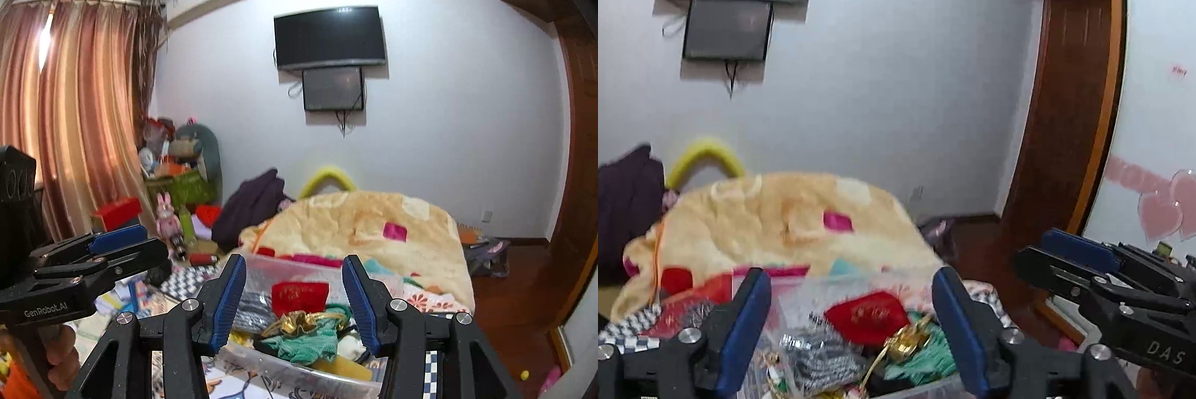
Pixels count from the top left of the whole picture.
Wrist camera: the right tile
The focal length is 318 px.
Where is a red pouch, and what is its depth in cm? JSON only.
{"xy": [870, 319], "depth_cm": 26.9}
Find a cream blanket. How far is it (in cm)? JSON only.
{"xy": [795, 221], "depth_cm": 81.1}
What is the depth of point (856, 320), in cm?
27.1
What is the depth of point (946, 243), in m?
1.799
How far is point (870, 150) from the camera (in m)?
1.815
